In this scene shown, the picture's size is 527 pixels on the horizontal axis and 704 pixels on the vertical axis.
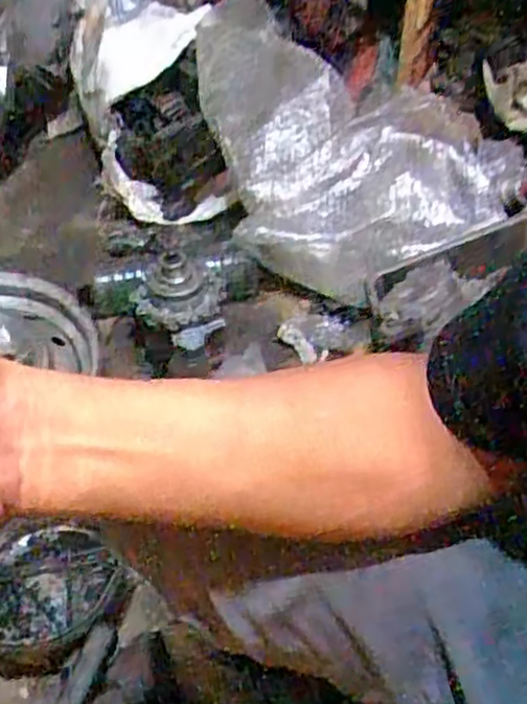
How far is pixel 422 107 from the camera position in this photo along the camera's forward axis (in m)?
1.180

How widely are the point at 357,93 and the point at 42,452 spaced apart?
1.127 metres

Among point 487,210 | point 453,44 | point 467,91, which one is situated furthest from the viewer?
point 453,44

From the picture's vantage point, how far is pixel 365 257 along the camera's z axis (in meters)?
1.101

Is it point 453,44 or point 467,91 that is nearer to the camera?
point 467,91

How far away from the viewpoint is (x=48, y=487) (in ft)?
1.013

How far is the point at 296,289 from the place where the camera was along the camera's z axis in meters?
1.112

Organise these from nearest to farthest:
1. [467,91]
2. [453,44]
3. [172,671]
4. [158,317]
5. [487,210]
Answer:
[172,671], [158,317], [487,210], [467,91], [453,44]

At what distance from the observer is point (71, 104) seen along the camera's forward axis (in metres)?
1.371

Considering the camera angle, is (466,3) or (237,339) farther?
(466,3)

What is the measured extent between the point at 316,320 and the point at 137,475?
0.815 meters

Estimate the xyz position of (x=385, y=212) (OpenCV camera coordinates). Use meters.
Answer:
(0.176, -0.201, 1.093)

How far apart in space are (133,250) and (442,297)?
58.8cm

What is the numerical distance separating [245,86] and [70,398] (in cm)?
95.5

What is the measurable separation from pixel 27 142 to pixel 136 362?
0.630 metres

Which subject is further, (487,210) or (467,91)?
(467,91)

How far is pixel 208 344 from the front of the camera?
1046mm

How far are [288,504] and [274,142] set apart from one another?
2.833 feet

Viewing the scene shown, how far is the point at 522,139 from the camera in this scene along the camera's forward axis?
3.832 ft

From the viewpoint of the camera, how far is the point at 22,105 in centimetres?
130.9

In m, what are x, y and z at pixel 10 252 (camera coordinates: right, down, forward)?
(-0.428, -0.168, 1.250)

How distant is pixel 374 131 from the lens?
1.121 m

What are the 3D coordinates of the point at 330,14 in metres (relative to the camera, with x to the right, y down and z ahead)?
(0.107, -0.540, 1.208)
